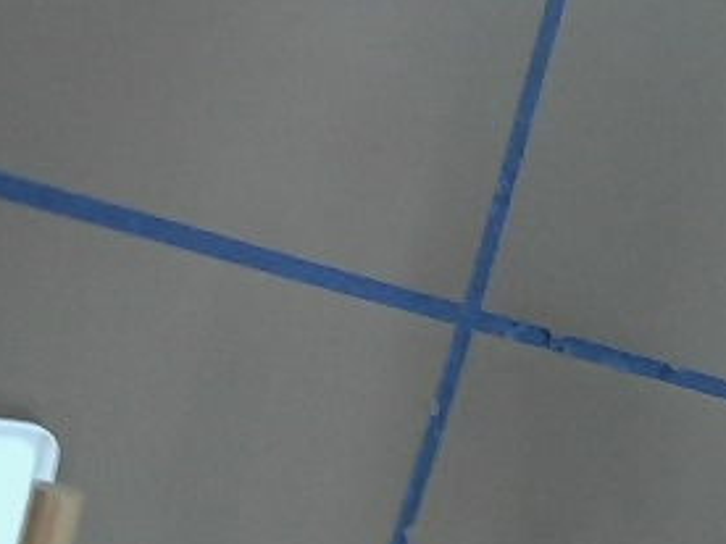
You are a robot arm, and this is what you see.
the point at (537, 377) vs the point at (124, 416) nearer: The point at (124, 416)
the point at (14, 45) to the point at (390, 40) dist: 15.2 cm
farther one between the point at (377, 398) and the point at (624, 469): The point at (624, 469)
distance camera to the point at (390, 40): 49.3 cm
the point at (459, 177) depth from viewpoint: 53.0 cm
point-to-point distance the point at (537, 377)–the point at (377, 398): 9.0 cm
